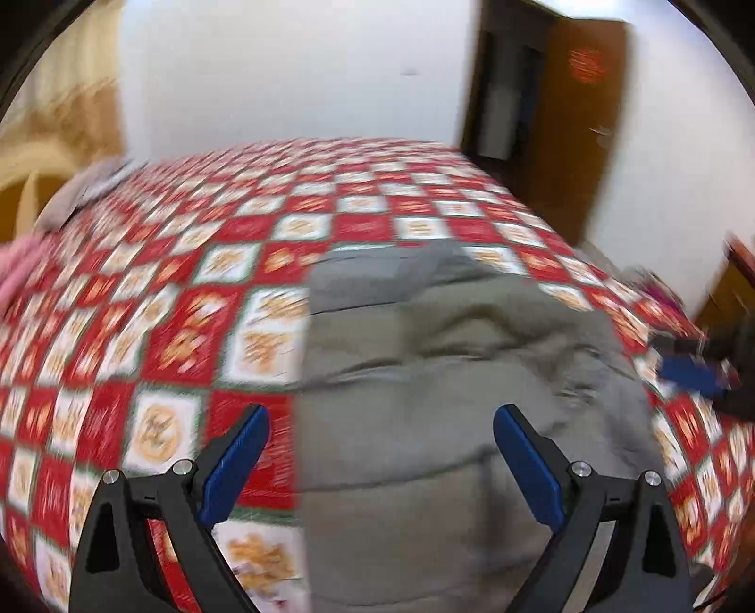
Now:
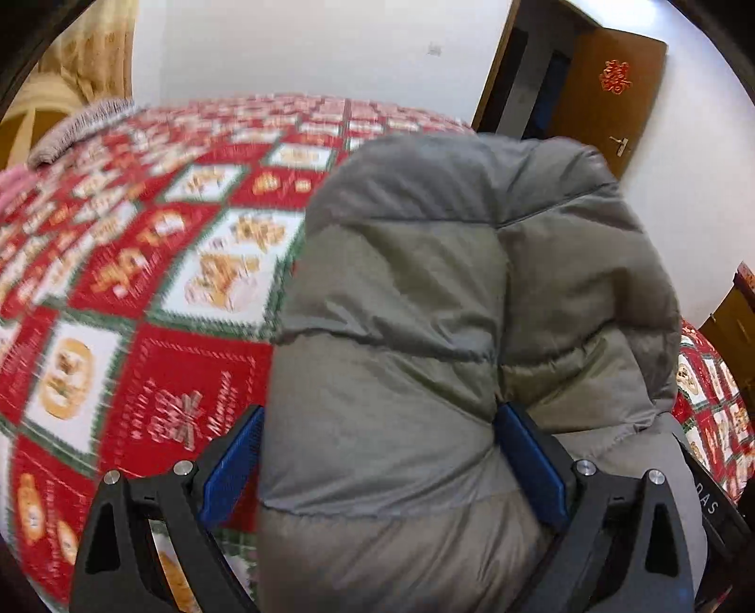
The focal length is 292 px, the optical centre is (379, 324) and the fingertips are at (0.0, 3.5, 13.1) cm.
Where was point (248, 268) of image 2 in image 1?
[280, 339]
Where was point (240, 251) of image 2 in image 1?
[271, 326]
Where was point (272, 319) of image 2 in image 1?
[304, 377]
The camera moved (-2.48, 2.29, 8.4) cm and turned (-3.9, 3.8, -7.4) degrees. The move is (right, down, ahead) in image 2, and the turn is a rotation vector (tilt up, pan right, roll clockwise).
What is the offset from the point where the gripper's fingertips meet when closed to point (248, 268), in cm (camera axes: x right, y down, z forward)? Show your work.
In image 1: (280, 339)
Lens distortion: too large to triangulate
Depth ≈ 18.4 cm
Right of the camera ≈ -9.0 cm
Down from the camera ≈ -3.9 cm
Offset = (right, down, depth) - fingertips = (-9.0, -3.9, 18.4) - (0.0, 3.5, 13.1) = (-9.0, -7.4, 5.3) cm
Between the fingers? no
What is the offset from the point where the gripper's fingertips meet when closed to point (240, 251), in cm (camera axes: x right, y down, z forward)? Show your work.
In image 1: (271, 326)
Lens distortion: too large to triangulate
Depth ≈ 19.3 cm
Right of the camera ≈ -10.2 cm
Down from the camera ≈ -5.4 cm
Offset = (right, down, depth) - fingertips = (-10.2, -5.4, 19.3) - (0.0, 3.5, 13.1) = (-10.2, -8.9, 6.2) cm
Between the fingers? no
